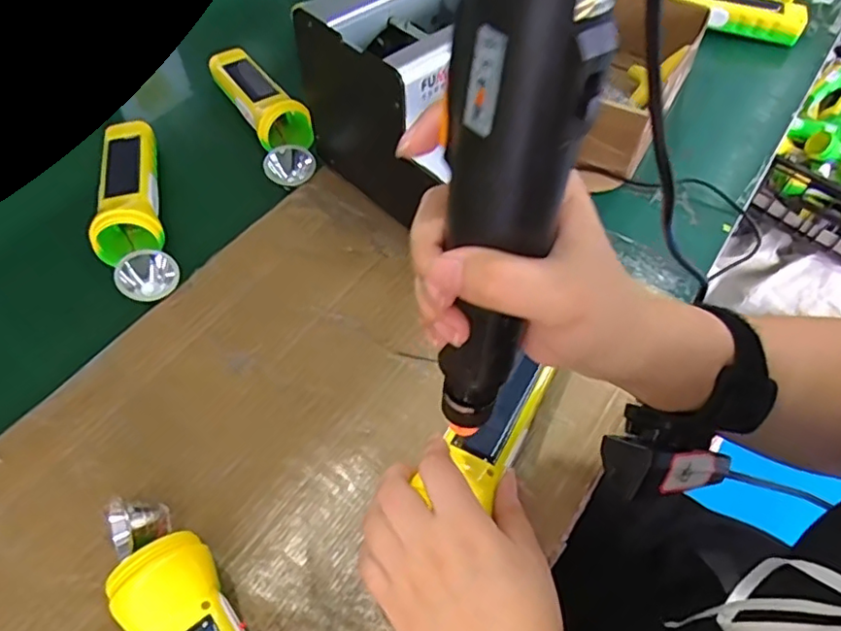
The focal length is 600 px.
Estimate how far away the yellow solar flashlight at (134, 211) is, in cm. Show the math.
Edge pixels: (111, 124), (144, 303)
Real size ≈ 15.4 cm
Apparent size = √((144 - 111)² + (303 - 124)²) = 182 px
Depth = focal length · real size / apparent size = 600 · 15.4 / 182 = 50.8 cm
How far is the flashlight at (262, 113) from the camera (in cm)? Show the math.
Edge pixels: (234, 47), (307, 181)
Real size ≈ 14.9 cm
Apparent size = √((307 - 234)² + (181 - 47)²) = 153 px
Depth = focal length · real size / apparent size = 600 · 14.9 / 153 = 58.4 cm
